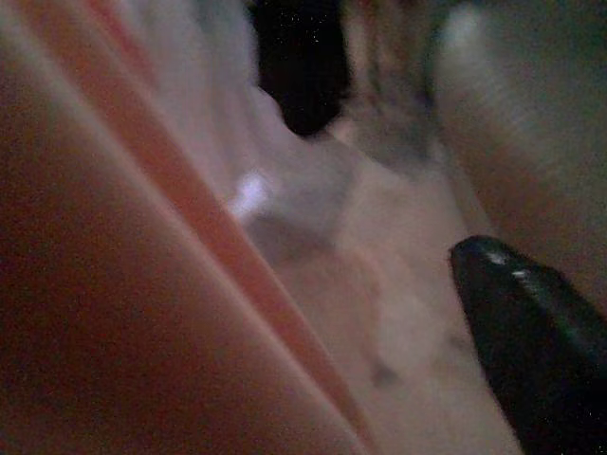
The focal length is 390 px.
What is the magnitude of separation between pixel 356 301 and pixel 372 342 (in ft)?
0.294

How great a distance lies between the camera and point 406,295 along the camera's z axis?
2.668 ft

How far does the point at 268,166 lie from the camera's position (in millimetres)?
950

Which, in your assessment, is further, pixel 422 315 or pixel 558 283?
pixel 422 315

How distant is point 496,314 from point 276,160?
91.1cm

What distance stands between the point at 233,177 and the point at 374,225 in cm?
34.3

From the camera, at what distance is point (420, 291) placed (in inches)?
31.98

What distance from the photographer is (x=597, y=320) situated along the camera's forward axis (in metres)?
0.063

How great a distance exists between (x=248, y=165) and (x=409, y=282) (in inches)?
17.59

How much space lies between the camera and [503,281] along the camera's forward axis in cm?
7.6

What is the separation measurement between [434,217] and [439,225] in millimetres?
22

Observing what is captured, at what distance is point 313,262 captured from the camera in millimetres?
873

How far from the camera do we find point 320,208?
951 millimetres

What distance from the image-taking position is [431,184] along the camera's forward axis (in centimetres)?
94.0

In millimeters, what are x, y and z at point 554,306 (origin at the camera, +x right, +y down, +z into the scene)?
(44, 15, 66)

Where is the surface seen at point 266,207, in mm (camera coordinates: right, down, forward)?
(-93, -38, 978)

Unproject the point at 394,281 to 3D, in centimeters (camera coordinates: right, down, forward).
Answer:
(19.9, 12.8, 83.0)

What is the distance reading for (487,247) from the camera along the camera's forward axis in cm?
8.5

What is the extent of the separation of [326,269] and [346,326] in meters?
0.133

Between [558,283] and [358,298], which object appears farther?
[358,298]
